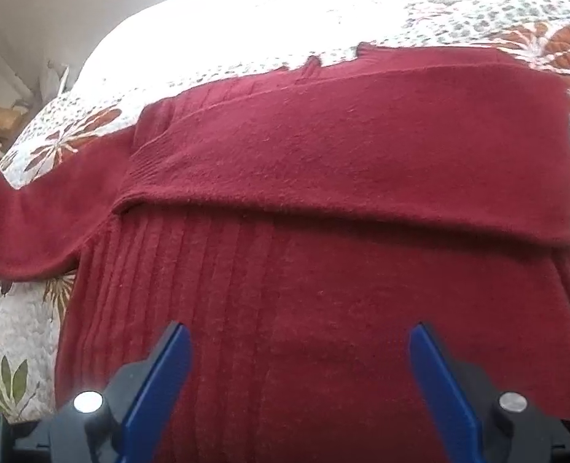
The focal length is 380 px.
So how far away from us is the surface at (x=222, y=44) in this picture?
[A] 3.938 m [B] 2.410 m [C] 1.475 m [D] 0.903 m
D
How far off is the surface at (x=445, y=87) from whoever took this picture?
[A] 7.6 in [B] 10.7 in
B
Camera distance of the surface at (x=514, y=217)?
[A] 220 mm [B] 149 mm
A
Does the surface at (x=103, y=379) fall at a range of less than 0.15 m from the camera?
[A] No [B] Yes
A
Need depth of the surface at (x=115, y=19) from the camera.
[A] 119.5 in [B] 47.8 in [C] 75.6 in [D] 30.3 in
C
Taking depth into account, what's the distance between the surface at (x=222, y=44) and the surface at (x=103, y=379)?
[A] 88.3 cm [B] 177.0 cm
A
